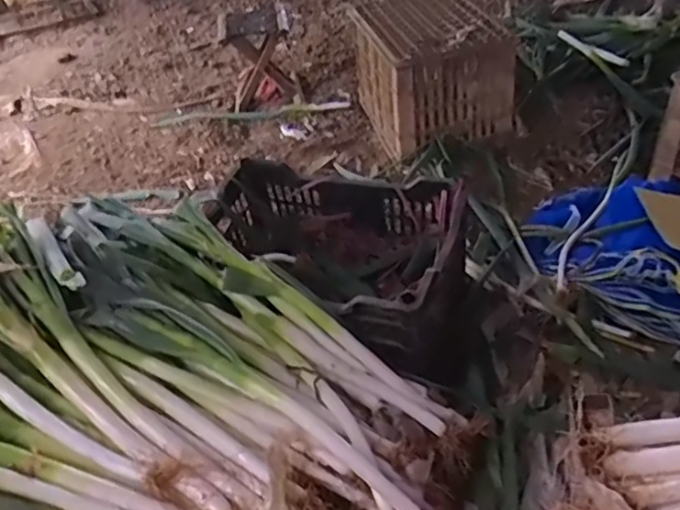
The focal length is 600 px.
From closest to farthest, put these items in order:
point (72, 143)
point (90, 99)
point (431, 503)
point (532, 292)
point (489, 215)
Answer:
1. point (431, 503)
2. point (532, 292)
3. point (489, 215)
4. point (72, 143)
5. point (90, 99)

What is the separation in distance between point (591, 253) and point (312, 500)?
2.607 ft

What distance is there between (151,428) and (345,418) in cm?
24.2

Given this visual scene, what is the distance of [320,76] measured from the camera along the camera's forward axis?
2.146 meters

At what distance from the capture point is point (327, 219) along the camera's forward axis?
3.986 feet

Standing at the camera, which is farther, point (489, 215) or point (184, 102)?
point (184, 102)

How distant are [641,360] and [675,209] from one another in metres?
0.328

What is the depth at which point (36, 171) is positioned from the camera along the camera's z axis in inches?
73.51

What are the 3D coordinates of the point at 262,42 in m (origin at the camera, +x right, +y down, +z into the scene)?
(-0.257, -0.708, 1.989)

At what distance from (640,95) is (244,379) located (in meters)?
1.729

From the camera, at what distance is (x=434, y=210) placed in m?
1.132

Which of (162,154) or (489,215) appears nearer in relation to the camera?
(489,215)

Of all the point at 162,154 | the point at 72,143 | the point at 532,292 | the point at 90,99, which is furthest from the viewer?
the point at 90,99

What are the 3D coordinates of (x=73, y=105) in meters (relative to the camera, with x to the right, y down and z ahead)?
(-0.993, -0.557, 2.236)

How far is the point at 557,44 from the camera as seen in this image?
7.013 feet

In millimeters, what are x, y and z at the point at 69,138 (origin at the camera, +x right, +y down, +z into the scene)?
(-928, -399, 2060)

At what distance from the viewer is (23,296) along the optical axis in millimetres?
828

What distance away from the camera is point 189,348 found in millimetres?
810

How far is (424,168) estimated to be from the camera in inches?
62.28

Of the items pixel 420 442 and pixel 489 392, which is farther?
pixel 489 392

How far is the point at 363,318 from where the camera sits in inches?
35.70

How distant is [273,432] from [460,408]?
11.41 inches

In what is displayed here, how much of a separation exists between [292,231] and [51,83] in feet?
5.774
